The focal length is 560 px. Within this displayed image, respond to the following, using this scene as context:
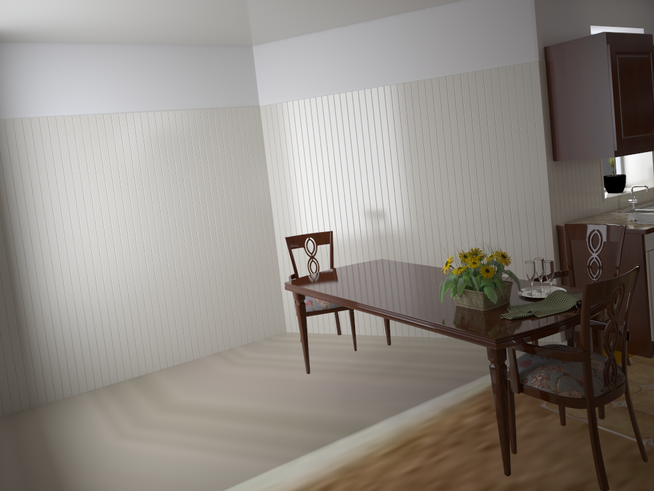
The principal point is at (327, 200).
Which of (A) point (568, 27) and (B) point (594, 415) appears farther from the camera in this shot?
(A) point (568, 27)

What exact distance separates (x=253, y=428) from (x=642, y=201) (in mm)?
3473

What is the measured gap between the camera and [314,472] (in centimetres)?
266

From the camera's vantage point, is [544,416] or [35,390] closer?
[544,416]

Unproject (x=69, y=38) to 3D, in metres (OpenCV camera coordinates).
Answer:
(-1.75, -1.09, 3.82)

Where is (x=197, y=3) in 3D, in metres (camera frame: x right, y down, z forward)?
(-0.77, -1.17, 3.35)

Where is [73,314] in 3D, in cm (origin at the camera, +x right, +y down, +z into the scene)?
(-178, 80, 397)

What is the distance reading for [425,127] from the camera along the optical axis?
13.7 ft

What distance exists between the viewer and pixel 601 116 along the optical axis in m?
3.57

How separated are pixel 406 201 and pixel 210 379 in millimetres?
1931

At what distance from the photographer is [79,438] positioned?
3285mm

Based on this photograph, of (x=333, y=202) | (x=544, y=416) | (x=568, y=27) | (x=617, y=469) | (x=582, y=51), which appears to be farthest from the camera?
(x=333, y=202)

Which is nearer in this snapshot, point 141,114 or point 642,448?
point 642,448

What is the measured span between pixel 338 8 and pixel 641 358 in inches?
117

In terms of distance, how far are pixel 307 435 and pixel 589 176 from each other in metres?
2.72

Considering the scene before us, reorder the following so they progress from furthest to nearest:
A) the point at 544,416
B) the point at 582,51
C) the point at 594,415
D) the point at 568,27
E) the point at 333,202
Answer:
the point at 333,202, the point at 568,27, the point at 582,51, the point at 544,416, the point at 594,415

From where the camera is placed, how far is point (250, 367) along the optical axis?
13.6ft

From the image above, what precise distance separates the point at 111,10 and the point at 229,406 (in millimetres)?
2482

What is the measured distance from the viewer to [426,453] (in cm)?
272

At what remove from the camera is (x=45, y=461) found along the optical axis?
3.06m

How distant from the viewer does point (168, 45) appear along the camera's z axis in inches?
171

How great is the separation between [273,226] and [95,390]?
183 cm

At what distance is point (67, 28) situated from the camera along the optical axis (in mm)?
3571
